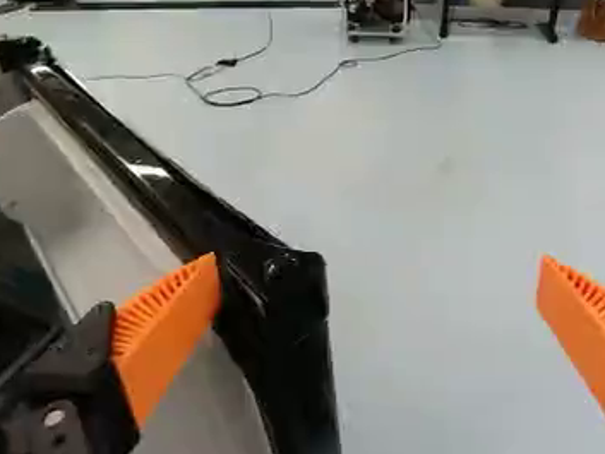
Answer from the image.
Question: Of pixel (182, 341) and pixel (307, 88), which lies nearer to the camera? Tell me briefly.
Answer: Should be pixel (182, 341).

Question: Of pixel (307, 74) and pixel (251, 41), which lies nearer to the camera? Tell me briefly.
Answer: Should be pixel (307, 74).

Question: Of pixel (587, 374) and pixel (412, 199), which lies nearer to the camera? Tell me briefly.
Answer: Should be pixel (587, 374).

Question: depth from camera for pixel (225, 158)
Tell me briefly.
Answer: Somewhere near 6.1 feet.

